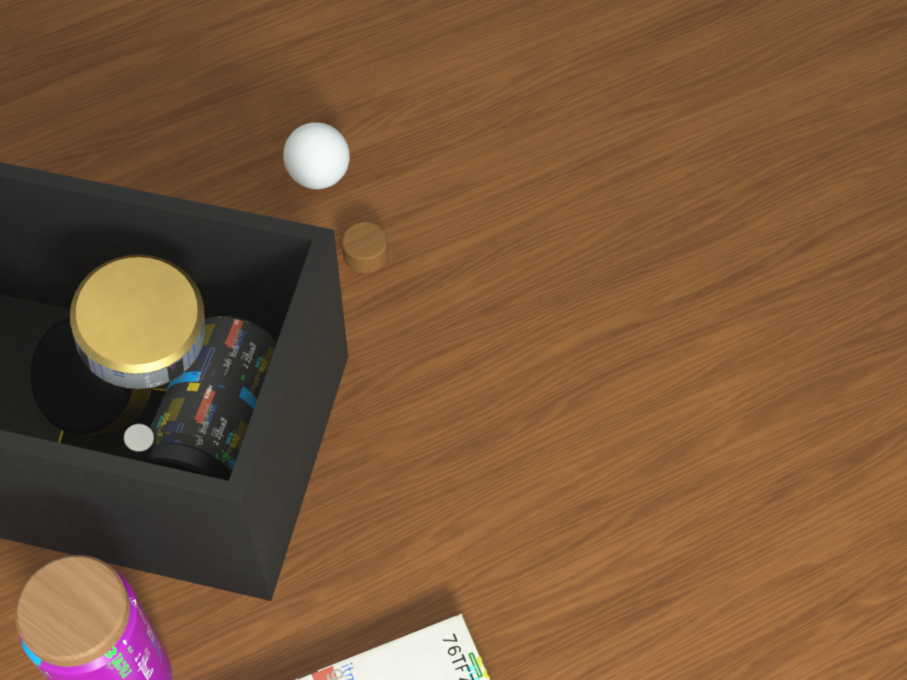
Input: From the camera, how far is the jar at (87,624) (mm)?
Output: 802mm
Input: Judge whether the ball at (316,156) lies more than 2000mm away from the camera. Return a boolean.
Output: False
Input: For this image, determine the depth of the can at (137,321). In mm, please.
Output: 901mm
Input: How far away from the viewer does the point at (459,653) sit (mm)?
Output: 926mm
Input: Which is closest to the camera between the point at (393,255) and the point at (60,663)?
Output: The point at (60,663)
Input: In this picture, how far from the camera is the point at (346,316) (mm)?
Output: 1085mm
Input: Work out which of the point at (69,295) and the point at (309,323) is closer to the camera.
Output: The point at (309,323)
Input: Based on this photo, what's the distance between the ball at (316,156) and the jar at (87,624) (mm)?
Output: 443mm
